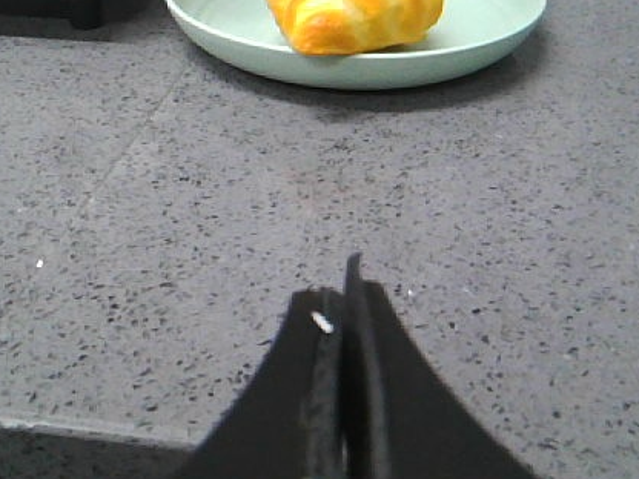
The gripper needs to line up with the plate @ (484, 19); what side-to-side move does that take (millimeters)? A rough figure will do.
right by 80
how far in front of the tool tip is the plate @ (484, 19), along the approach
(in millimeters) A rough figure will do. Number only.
306
